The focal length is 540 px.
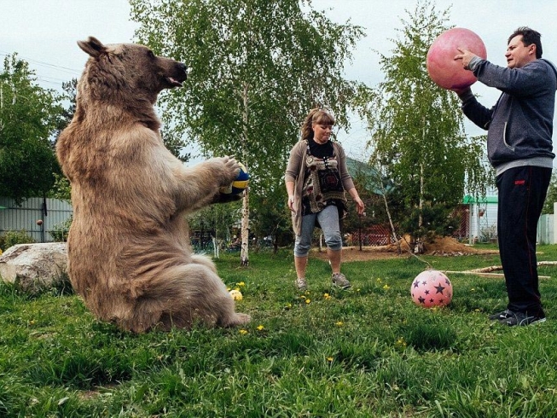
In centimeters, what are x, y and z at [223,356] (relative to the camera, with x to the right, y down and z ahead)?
(-36, 96, 351)

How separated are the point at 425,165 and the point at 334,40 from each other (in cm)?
628

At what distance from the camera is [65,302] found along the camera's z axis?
650 centimetres

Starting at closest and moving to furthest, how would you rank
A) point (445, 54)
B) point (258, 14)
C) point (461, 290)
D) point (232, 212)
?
point (445, 54) → point (461, 290) → point (258, 14) → point (232, 212)

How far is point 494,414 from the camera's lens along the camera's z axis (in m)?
2.39

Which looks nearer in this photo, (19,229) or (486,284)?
(486,284)

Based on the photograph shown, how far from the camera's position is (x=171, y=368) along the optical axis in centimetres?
324

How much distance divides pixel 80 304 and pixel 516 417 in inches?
201

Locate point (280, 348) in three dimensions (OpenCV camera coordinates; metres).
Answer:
(0.01, 0.94, 3.63)

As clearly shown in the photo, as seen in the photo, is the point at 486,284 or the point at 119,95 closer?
the point at 119,95

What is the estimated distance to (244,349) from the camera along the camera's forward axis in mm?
3603

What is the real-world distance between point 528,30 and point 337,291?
3.50 meters

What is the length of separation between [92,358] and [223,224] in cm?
2054

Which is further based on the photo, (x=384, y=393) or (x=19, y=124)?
(x=19, y=124)

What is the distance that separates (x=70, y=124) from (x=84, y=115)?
9.1 inches

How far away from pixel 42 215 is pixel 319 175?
27555mm

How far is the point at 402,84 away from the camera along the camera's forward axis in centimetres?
2237

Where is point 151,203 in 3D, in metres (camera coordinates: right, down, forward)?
(-0.97, -0.04, 4.11)

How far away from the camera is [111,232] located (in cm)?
407

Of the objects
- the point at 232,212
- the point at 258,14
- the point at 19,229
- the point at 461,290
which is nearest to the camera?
the point at 461,290

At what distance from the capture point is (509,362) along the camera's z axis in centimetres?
309

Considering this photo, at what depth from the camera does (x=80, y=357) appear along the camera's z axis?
344cm

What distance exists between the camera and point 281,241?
77.0ft
